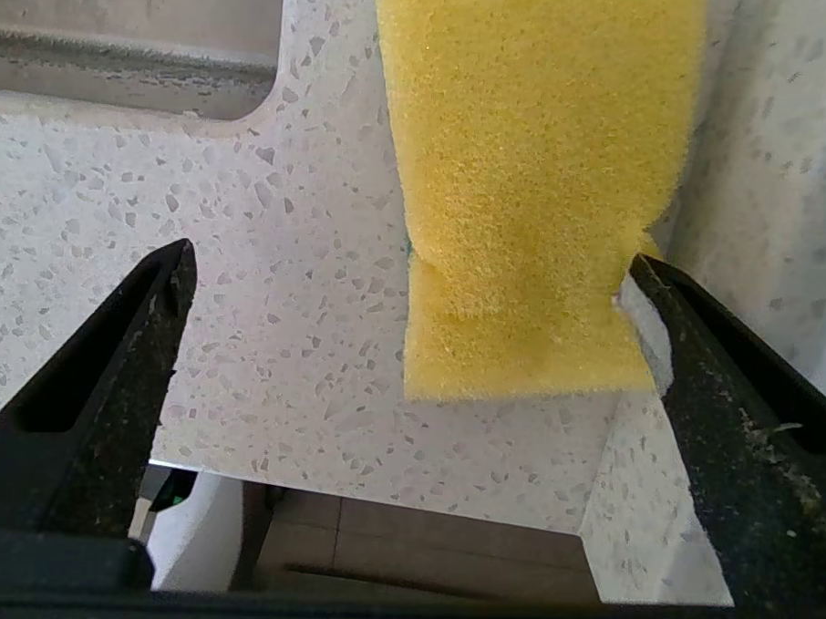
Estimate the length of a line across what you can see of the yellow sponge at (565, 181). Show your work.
Real size ≈ 6.3 cm
Endpoints: (401, 181), (678, 181)
Size in pixels = 678 − 401 = 277 px
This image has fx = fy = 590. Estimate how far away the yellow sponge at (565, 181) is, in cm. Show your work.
Distance = focal length × real size ÷ size in pixels = 590 × 6.3 ÷ 277 = 13.4 cm
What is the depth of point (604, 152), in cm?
13.0
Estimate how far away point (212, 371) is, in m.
0.179
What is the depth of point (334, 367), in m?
0.176
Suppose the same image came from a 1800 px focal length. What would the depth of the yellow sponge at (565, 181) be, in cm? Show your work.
Distance = focal length × real size ÷ size in pixels = 1800 × 6.3 ÷ 277 = 40.9 cm
